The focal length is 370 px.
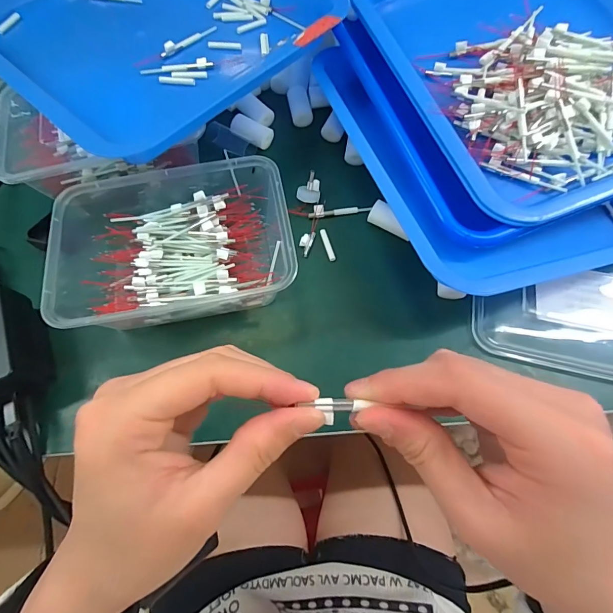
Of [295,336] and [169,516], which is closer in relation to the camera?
[169,516]

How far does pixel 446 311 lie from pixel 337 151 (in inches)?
7.26

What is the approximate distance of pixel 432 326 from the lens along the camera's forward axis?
0.989ft

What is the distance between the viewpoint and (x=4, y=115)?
0.983 feet

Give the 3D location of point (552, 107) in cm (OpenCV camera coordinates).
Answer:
(17.9, -14.6, 27.5)

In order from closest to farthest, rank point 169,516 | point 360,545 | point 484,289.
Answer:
point 169,516, point 484,289, point 360,545

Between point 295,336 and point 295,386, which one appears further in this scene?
point 295,336

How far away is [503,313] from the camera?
0.971 feet

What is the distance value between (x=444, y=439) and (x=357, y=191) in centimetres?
24.7

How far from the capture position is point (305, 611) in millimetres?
370

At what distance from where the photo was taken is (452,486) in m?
0.145

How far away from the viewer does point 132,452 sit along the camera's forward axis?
12.6cm

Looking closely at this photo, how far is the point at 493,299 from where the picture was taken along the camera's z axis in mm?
299

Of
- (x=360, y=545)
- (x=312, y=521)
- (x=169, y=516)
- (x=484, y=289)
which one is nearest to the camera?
(x=169, y=516)

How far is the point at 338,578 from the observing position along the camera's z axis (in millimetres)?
391

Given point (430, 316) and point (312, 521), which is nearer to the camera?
point (430, 316)

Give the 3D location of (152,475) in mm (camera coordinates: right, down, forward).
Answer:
(-54, 58, 131)

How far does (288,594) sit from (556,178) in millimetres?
438

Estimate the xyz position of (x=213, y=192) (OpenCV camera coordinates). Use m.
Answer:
(-0.078, -0.096, 0.304)

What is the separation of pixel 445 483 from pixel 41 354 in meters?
0.286

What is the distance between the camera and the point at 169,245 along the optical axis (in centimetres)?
29.7

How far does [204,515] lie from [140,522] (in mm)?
21

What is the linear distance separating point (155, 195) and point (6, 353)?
16.1cm
